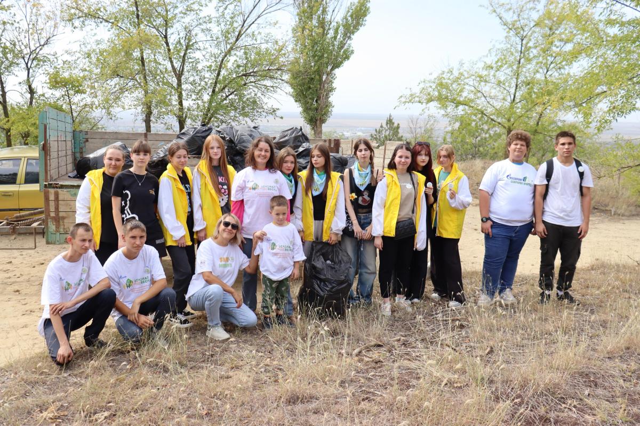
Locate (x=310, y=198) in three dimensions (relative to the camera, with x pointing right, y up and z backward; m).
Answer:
(-0.09, 0.14, -4.52)

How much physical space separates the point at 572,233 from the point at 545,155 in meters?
18.7

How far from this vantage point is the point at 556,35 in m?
10.2

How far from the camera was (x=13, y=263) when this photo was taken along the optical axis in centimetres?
737

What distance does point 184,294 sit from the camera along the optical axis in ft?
14.4

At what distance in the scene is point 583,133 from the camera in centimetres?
1353

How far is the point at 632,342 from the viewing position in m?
3.74

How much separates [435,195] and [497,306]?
1.20 meters

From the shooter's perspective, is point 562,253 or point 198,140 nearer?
point 562,253

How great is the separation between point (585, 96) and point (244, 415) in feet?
24.2

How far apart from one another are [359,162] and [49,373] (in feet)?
10.0

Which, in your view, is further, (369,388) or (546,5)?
(546,5)

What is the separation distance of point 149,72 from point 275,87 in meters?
4.39

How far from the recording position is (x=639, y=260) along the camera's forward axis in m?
7.56

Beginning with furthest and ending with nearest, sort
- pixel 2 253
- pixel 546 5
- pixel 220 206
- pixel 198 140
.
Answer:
pixel 546 5, pixel 2 253, pixel 198 140, pixel 220 206

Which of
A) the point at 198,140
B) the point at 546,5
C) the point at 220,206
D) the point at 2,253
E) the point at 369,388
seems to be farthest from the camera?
the point at 546,5

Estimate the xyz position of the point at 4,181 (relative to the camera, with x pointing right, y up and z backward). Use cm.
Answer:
(-592, 59, -888)

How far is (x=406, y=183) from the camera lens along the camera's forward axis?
14.5 ft

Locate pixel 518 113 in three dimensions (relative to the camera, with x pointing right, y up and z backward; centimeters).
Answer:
(664, 333, -1584)

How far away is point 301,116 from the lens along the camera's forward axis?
2264 centimetres

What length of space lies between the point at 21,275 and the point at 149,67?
32.8 ft

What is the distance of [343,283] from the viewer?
169 inches

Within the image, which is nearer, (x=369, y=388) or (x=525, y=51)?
(x=369, y=388)
